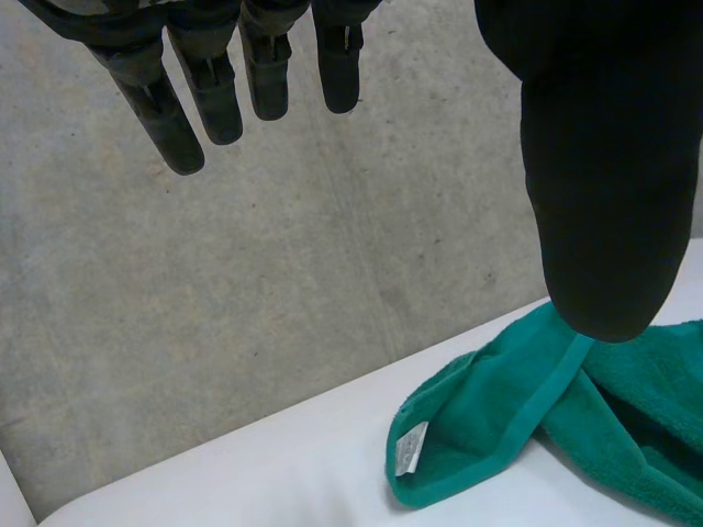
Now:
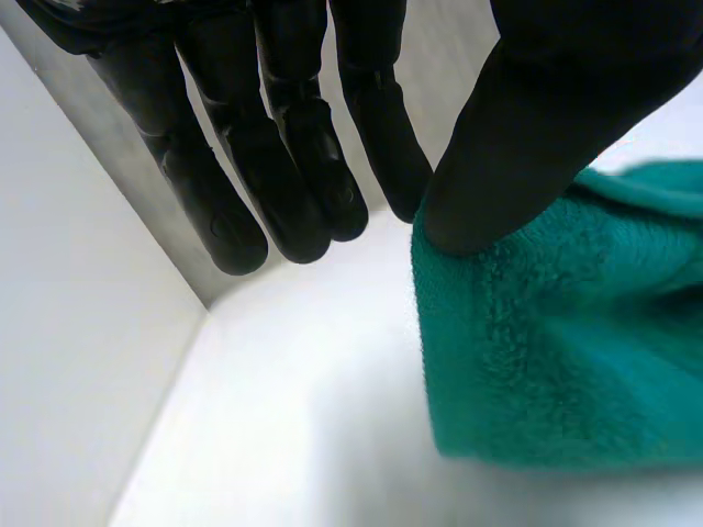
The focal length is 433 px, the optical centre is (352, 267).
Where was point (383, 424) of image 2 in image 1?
out of view
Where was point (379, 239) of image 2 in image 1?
[258, 462]
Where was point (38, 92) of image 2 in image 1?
out of view
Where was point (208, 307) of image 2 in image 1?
[37, 519]
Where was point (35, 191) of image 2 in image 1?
out of view
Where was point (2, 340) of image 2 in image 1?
out of view
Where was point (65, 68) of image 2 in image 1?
out of view
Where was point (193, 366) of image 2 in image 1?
out of view
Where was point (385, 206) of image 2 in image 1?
[275, 410]
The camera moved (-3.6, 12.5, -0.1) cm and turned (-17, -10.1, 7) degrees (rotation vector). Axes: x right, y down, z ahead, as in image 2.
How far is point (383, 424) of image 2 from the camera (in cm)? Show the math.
Same point in image 1: out of view, so can't triangulate
Depth by eye ≈ 29.7 cm
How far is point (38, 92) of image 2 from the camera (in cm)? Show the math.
Same point in image 1: out of view, so can't triangulate
Depth by eye ≈ 59.6 cm
